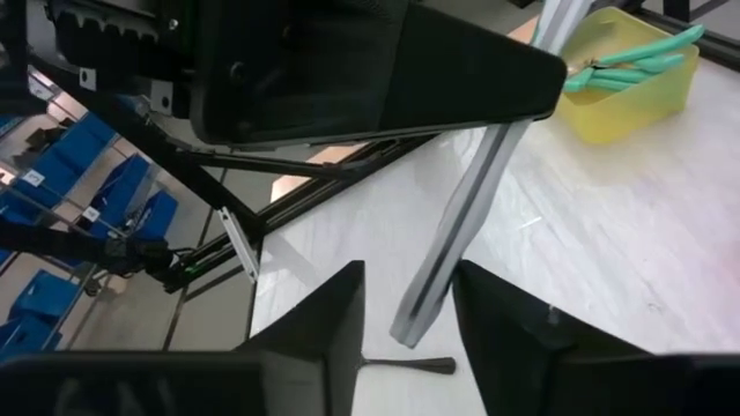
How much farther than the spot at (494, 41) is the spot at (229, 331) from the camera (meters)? 1.924 m
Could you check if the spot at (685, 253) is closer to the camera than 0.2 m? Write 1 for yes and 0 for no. 0
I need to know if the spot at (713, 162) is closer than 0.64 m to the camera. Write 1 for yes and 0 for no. 1
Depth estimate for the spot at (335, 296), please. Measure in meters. 0.080 m
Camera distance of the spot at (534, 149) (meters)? 0.510 m
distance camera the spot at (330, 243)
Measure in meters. 0.627 m
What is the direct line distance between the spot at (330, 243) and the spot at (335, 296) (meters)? 0.552 m
